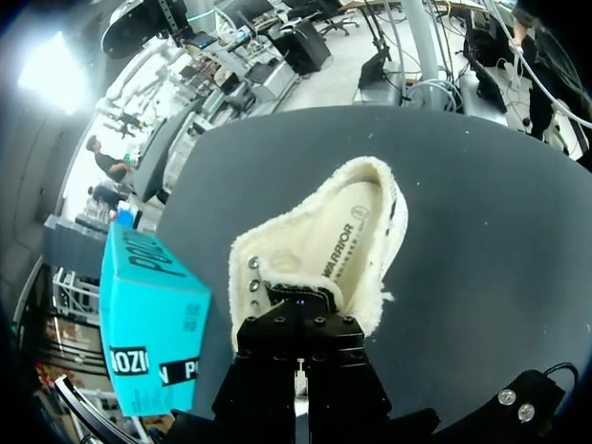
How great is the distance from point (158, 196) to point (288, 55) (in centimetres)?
176.9

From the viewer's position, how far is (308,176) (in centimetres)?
25.5

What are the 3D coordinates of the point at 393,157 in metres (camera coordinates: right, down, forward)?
(0.108, -0.073, 0.199)

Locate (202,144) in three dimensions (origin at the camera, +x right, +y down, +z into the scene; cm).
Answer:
(-27.8, -23.0, 52.5)

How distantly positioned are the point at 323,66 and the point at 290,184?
6.897ft

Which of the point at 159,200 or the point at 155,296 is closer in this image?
the point at 155,296

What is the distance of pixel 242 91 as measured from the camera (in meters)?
1.84

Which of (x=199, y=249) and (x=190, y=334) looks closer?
(x=190, y=334)

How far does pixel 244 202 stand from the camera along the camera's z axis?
0.31 metres

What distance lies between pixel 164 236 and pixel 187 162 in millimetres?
239

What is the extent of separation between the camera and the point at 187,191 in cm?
45.5

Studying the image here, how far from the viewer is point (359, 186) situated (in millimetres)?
174

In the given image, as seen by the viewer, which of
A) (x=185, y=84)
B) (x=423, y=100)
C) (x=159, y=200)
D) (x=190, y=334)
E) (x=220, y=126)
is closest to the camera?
(x=190, y=334)

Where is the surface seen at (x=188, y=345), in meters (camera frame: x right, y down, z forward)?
(-0.171, 0.194, 0.243)

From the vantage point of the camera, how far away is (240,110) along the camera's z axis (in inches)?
76.69

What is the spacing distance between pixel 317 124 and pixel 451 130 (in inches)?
7.61

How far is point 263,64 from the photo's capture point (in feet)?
4.90

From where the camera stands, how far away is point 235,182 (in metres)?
0.34

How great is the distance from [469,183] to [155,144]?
79.24 inches

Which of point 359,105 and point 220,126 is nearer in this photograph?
point 359,105

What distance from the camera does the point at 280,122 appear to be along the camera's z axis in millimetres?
338

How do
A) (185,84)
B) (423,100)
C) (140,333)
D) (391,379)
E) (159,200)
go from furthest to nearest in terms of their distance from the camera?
(185,84) → (159,200) → (423,100) → (140,333) → (391,379)

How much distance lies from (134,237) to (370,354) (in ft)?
1.61
